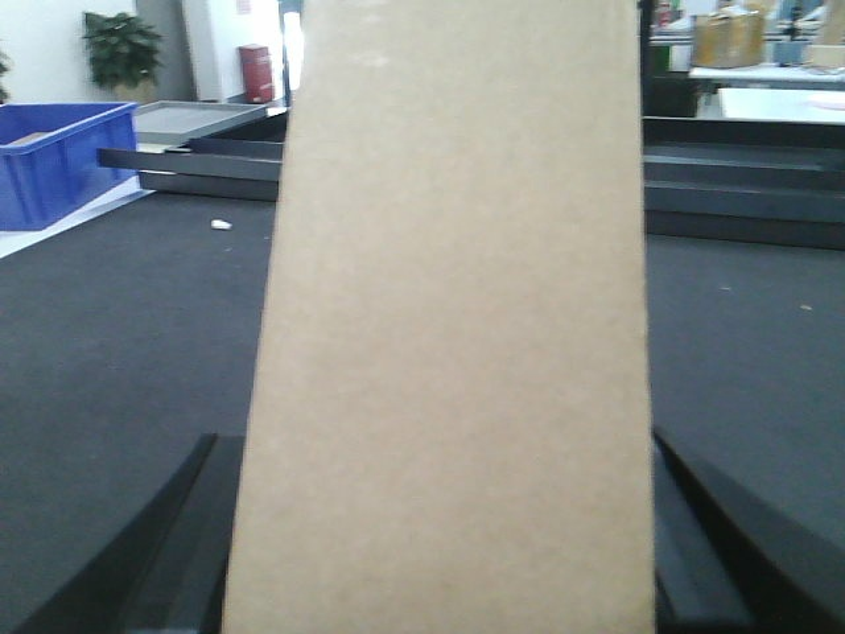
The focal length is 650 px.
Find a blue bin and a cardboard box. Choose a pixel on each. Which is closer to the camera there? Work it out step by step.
Blue bin: pixel (60, 159), depth ≈ 122.3 cm
Cardboard box: pixel (450, 332), depth ≈ 8.3 cm
Depths: 8.3 < 122.3
Closer: cardboard box
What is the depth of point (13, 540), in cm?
51.0
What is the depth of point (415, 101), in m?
0.088
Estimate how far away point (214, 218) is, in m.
1.193
